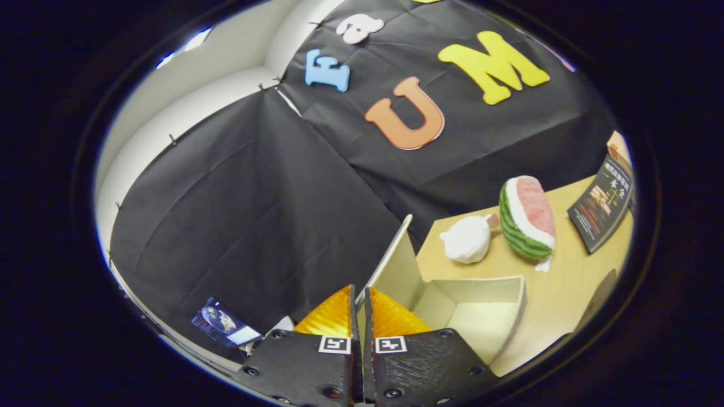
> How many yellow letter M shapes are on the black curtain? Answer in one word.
One
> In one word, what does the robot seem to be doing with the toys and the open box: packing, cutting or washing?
Packing
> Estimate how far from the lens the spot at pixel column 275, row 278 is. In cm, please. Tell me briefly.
I'd say 78.6 centimeters.
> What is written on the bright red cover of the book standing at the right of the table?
The book's cover is mostly black, not bright red.
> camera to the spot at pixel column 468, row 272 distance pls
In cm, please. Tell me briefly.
It's roughly 45.0 centimeters from the lens.
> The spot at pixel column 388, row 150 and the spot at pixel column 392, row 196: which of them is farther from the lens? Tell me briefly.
The spot at pixel column 392, row 196 sits farther back.
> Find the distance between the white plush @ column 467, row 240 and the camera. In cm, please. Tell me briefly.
It's about 45.1 centimeters away.
